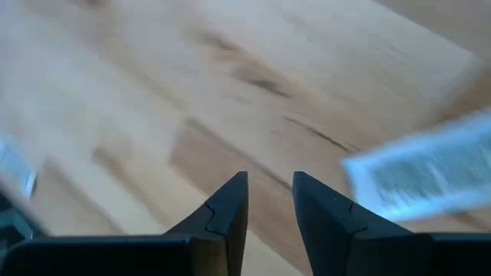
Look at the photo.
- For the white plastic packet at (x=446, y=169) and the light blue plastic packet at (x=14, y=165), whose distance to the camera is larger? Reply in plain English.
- In this photo, of the white plastic packet at (x=446, y=169) and the light blue plastic packet at (x=14, y=165), the more distant one is the light blue plastic packet.
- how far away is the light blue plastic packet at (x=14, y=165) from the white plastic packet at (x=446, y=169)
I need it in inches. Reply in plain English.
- The light blue plastic packet at (x=14, y=165) lies at a distance from the white plastic packet at (x=446, y=169) of about 14.2 in.
